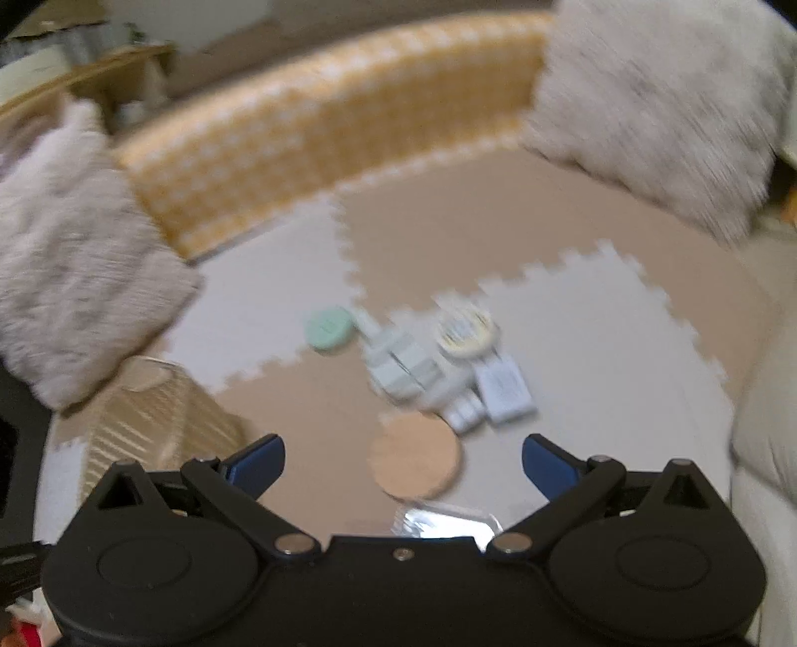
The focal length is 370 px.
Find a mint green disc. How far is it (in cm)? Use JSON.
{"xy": [330, 326], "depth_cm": 36.0}
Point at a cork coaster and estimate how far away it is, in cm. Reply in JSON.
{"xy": [416, 459], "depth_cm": 25.4}
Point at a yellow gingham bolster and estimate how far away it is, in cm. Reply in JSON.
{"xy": [377, 99], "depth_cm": 41.9}
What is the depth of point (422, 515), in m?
0.244
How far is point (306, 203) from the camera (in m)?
0.538
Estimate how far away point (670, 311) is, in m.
0.285
